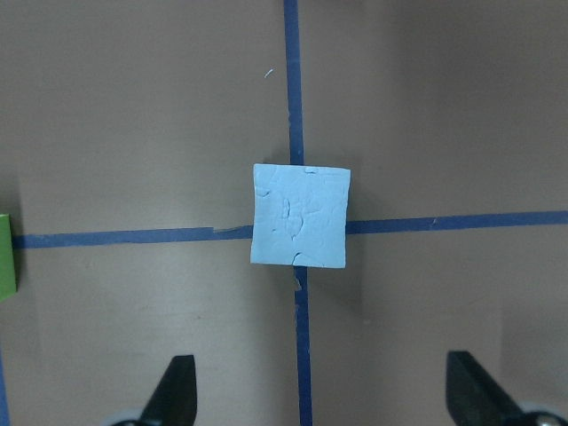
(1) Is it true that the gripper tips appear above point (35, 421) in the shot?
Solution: yes
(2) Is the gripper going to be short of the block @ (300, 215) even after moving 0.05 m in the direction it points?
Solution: yes
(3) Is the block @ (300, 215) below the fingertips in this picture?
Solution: no
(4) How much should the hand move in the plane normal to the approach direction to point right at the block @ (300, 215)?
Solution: 0.005 m left; 0.047 m up
